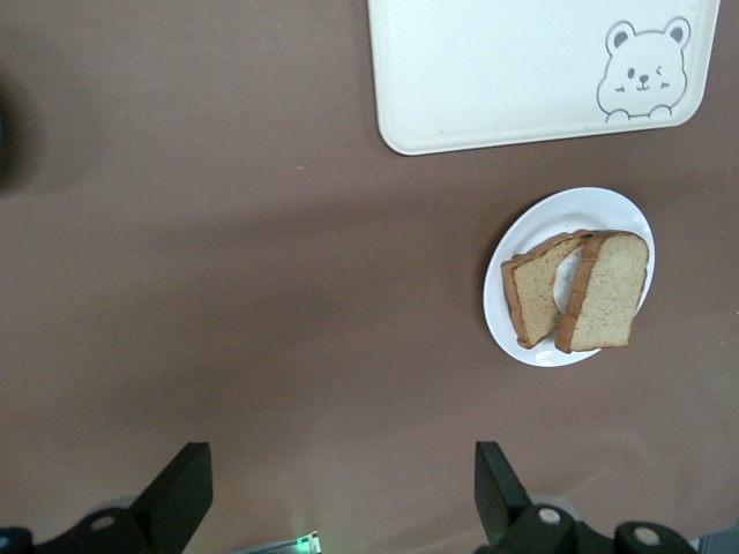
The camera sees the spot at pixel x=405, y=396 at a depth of 565 mm.
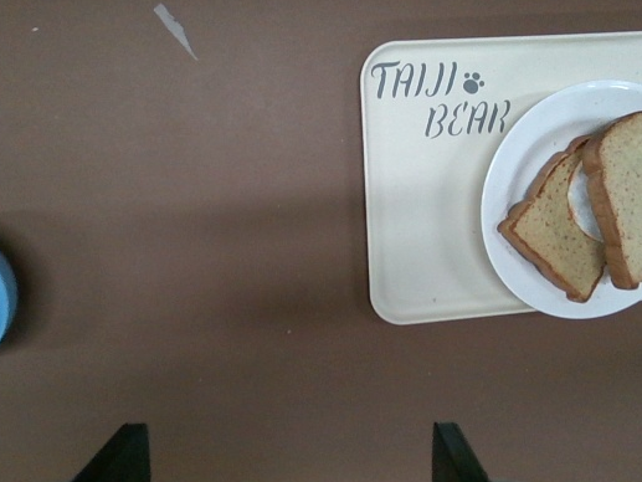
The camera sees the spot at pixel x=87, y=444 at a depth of 481 mm.
